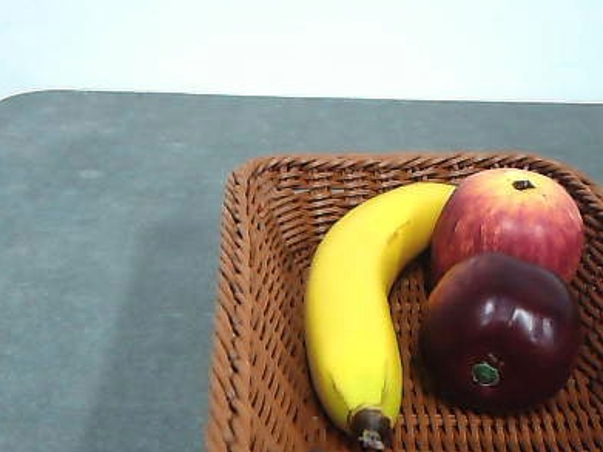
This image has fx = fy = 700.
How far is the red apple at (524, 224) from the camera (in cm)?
32.1
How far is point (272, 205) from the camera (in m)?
0.38
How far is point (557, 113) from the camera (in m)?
0.68
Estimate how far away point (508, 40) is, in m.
0.68
